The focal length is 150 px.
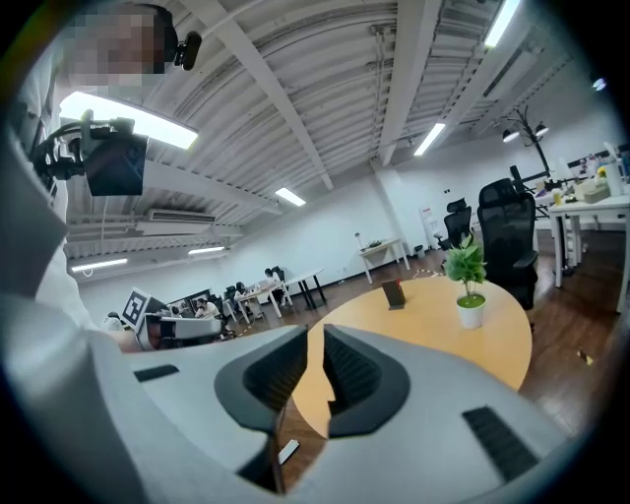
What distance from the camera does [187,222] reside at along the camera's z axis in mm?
2510

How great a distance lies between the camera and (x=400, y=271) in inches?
126.68

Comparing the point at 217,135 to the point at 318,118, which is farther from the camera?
the point at 318,118

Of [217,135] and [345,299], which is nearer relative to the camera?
[217,135]

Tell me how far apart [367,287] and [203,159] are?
3.86m

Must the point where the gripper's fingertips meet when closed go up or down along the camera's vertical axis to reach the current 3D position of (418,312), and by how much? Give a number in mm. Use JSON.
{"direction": "down", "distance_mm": 240}

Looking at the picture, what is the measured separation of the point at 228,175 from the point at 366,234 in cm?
367.4

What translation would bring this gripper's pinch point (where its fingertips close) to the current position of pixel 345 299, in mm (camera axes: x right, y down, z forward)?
(687, 1023, 2971)

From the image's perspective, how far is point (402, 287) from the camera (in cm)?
90.4

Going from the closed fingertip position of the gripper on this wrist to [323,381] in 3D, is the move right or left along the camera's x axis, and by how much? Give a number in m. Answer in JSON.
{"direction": "right", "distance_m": 0.043}

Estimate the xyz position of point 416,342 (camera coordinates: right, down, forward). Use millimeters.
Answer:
(377, 337, 426)

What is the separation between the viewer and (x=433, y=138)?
1.99m

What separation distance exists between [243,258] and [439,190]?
693.8 centimetres

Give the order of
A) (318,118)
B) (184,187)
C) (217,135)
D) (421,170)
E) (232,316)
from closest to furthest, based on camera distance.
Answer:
(217,135), (184,187), (318,118), (421,170), (232,316)

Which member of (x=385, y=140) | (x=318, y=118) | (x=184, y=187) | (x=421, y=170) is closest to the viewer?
(x=184, y=187)

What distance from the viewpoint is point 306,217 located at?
14.784 feet

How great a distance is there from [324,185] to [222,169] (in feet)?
9.49

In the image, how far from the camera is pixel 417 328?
19.21 inches

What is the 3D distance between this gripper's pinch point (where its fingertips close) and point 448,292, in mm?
849

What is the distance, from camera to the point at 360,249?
413.4 centimetres

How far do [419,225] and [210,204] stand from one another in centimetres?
534.0

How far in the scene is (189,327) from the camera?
0.17 m

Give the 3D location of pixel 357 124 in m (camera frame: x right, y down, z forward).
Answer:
(0.817, -2.320, 2.197)

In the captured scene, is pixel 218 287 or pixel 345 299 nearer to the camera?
pixel 345 299

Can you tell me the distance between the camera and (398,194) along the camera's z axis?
11.815ft

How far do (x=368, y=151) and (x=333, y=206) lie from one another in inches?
70.84

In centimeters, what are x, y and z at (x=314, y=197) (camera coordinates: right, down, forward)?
(2.9, -160.6, 436.9)
